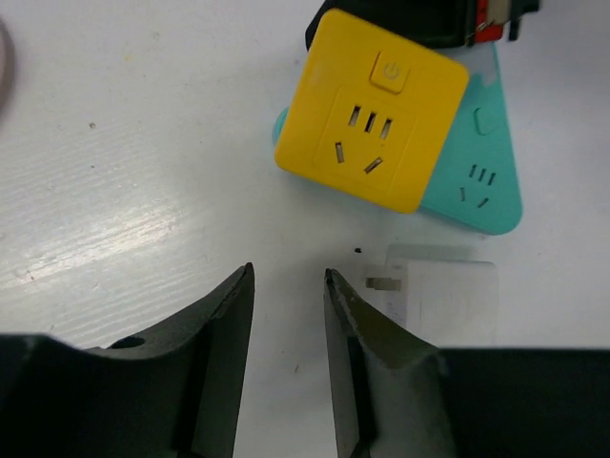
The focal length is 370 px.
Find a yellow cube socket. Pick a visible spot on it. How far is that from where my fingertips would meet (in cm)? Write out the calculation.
Where the fingertips would meet: pixel (288, 275), depth ≈ 14.9 cm
Yellow cube socket: pixel (377, 97), depth ≈ 13.5 cm
Ahead = object depth − fingertip depth = 13.5 − 14.9 = -1.4 cm
Right of the fingertips ≈ 3.3 cm
Down from the fingertips ≈ -6.6 cm
Straight-line distance = √(ahead² + right² + down²) = √((-1.4)² + 3.3² + (-6.6)²) = 7.5 cm
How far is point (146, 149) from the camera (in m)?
0.209
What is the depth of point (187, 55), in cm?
21.7
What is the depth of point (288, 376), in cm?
21.6
